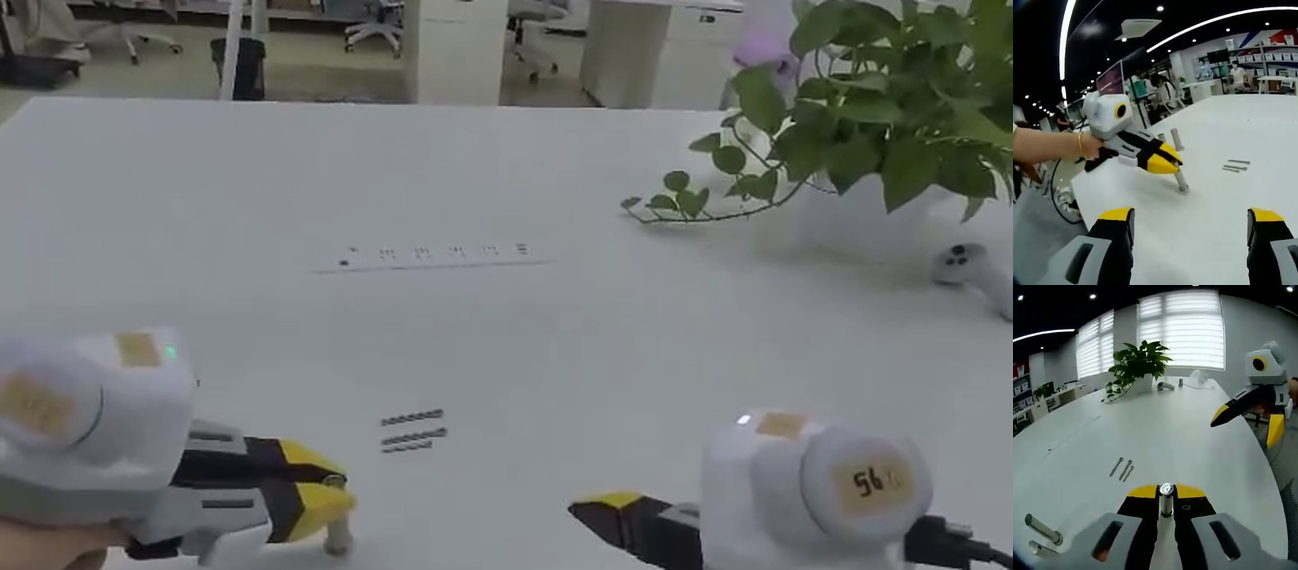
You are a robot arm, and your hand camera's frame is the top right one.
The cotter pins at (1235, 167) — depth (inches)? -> Depth: 10.0 in.
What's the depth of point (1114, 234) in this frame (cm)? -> Looks like 9.7 cm.
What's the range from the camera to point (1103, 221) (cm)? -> That's 11.5 cm.
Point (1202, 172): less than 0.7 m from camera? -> Yes.
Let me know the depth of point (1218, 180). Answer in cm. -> 24.2 cm, roughly.
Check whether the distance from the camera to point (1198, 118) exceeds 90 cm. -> No.
